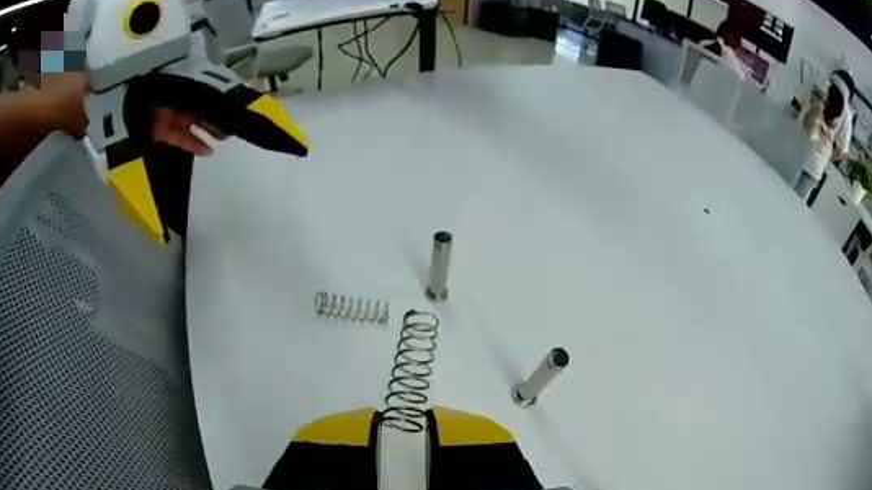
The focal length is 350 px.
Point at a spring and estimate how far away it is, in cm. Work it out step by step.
Location: (332, 306)
Edge pixels: (316, 303), (387, 313)
Size in the image = sqrt((387 - 316)^2 + (313 - 303)^2) = 72 px
Actual size: about 5.3 cm
Depth = focal length * actual size / size in the image = 350 * 5.3 / 72 = 25.8 cm
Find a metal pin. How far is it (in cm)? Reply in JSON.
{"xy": [524, 396], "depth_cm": 19.0}
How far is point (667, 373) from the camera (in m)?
0.195
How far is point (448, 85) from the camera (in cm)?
53.5
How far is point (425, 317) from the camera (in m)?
0.242
